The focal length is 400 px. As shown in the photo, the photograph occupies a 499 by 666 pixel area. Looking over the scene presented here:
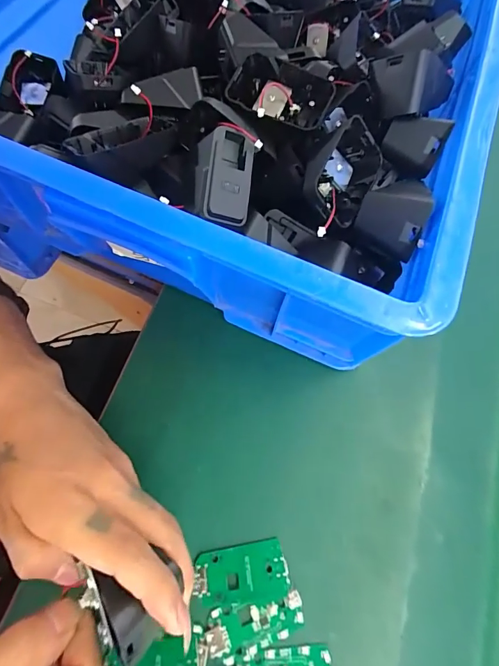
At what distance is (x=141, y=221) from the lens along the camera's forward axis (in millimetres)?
223

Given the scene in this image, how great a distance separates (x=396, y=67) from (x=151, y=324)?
0.913ft

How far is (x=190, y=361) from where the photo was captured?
36.0 centimetres

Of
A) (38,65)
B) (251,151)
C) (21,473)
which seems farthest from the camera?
(38,65)

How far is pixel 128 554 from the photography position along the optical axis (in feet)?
0.68

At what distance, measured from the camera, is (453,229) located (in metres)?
0.23

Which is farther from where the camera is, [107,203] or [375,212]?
[375,212]

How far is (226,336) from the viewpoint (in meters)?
0.36

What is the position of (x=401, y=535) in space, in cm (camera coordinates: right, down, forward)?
(10.6, 13.6, 32.4)

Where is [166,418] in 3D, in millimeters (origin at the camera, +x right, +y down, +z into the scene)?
(-73, 64, 355)

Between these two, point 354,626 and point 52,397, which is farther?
point 354,626

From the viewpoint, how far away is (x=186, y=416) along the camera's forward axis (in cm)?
35.7

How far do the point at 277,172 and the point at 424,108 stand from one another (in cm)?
11.6

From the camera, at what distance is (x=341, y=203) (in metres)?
0.26

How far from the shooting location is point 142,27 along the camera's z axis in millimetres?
313

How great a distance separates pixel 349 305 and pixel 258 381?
16.2 cm

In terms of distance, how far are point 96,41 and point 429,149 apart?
30.2 cm

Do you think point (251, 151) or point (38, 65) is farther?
point (38, 65)

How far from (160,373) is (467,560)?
0.853ft

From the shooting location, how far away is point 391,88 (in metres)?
0.27

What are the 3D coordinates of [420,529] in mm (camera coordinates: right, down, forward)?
(119, 131, 324)

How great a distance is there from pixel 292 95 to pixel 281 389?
235 mm

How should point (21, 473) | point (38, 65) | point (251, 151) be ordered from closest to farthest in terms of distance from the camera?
point (21, 473), point (251, 151), point (38, 65)
